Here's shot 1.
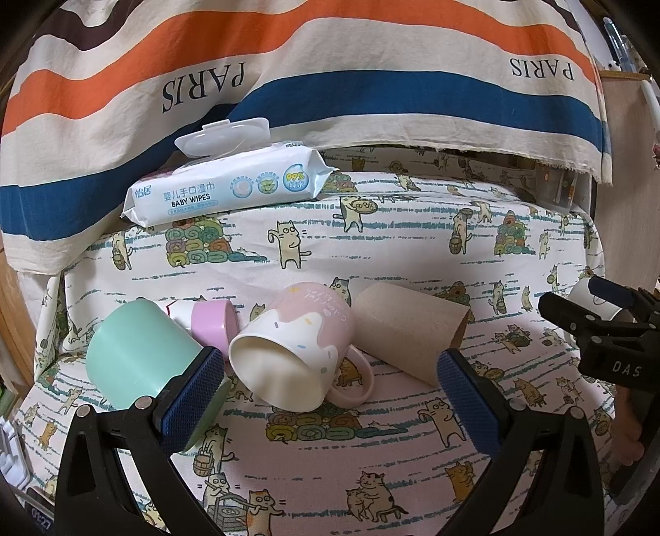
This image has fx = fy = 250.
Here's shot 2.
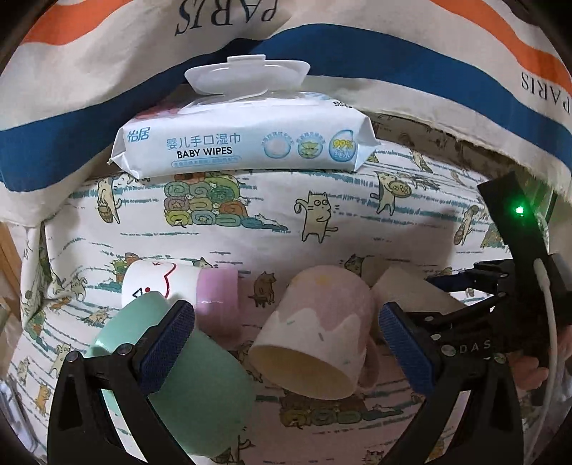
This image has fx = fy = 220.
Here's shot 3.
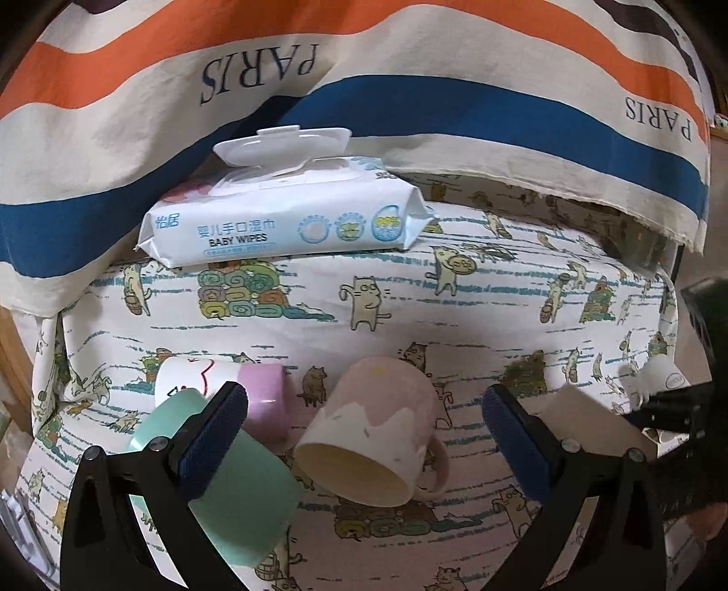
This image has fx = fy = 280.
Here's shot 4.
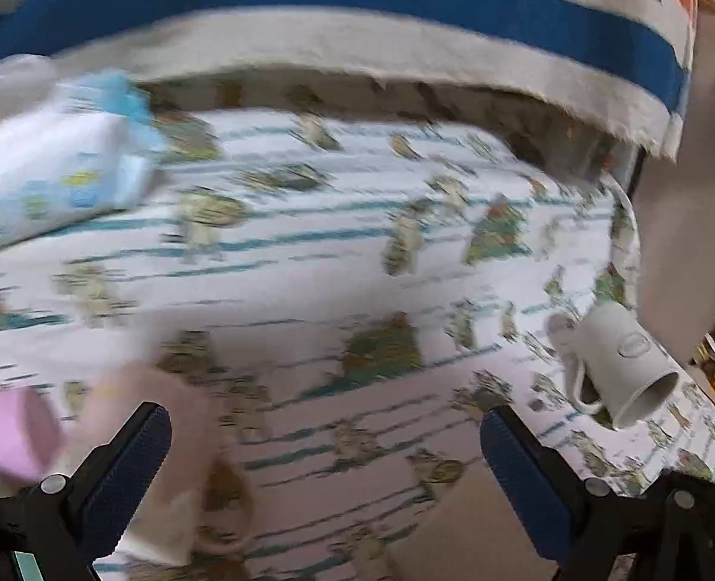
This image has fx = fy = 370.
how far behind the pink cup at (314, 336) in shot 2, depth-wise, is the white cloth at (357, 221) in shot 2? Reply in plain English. Along the optical axis, the white cloth at (357, 221) in shot 2 is offset behind the pink cup at (314, 336) in shot 2 by 7.3 cm.
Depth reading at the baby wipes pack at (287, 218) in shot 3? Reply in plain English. The baby wipes pack at (287, 218) in shot 3 has a depth from the camera of 16.5 cm.
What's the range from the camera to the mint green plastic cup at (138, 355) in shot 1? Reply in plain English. The mint green plastic cup at (138, 355) in shot 1 is at a depth of 12.4 cm.
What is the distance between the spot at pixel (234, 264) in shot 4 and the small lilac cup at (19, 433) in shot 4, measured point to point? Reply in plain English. Between the spot at pixel (234, 264) in shot 4 and the small lilac cup at (19, 433) in shot 4, the distance is 16.6 cm.
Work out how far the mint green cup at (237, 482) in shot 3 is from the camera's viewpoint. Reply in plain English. Along the camera's viewing axis, the mint green cup at (237, 482) in shot 3 is 10.8 cm out.
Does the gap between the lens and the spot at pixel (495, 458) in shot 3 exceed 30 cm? no
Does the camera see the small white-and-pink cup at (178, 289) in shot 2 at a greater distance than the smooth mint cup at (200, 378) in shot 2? yes
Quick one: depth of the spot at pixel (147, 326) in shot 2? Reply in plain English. The z-distance from the camera to the spot at pixel (147, 326) in shot 2 is 9.3 cm.
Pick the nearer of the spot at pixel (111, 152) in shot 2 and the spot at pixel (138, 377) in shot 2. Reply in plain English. Comparing how far the spot at pixel (111, 152) in shot 2 and the spot at pixel (138, 377) in shot 2 are from the camera, the nearer is the spot at pixel (138, 377) in shot 2.
